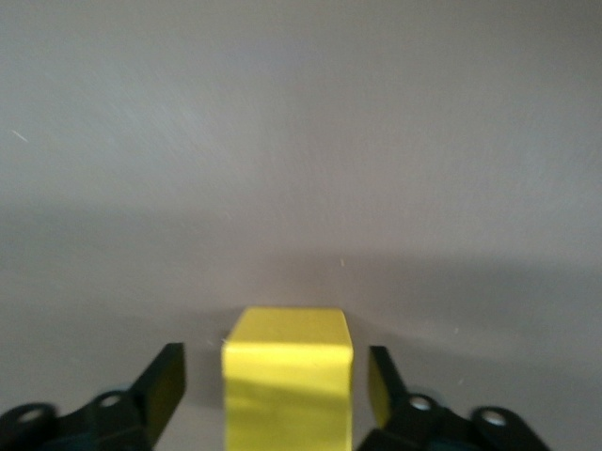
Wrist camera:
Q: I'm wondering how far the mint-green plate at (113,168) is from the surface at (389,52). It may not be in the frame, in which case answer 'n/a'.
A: n/a
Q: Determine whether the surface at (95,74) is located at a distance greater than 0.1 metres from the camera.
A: Yes
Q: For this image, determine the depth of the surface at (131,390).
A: 0.116 metres
